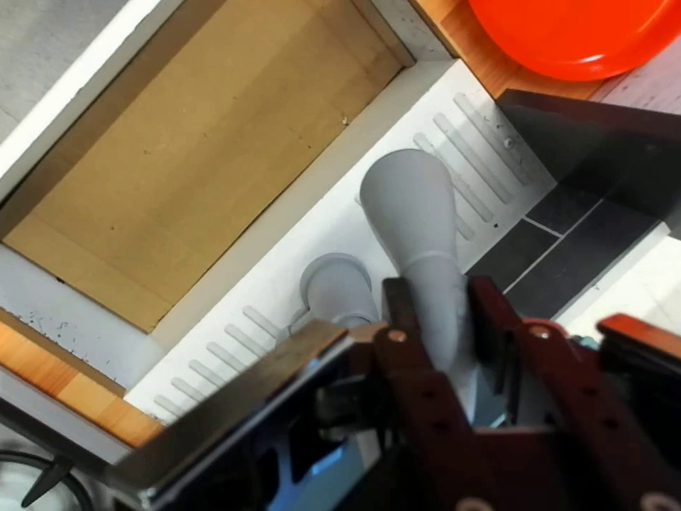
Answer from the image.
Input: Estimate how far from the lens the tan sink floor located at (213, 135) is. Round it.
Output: 42 centimeters
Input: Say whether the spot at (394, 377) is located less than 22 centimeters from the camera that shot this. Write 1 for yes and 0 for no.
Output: 1
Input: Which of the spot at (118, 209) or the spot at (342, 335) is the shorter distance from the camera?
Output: the spot at (342, 335)
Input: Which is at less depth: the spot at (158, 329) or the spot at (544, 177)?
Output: the spot at (544, 177)
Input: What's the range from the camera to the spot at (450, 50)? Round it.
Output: 34 centimeters
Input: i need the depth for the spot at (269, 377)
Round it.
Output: 11 centimeters
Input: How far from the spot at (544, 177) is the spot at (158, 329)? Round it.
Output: 34 centimeters
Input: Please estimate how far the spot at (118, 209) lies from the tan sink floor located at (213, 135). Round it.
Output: 10 centimeters
